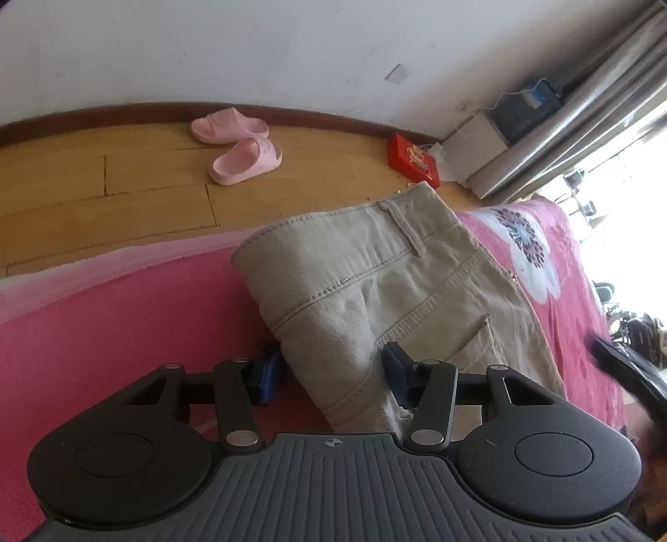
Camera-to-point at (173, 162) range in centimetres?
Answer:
Approximately 70.2 cm.
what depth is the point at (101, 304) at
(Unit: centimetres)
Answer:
It's roughly 11.4 cm from the lens.
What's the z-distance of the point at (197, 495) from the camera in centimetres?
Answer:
4.3 cm from the camera.
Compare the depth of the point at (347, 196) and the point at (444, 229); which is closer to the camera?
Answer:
It's the point at (444, 229).
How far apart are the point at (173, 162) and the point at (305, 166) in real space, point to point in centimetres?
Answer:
It's about 41.5 cm.
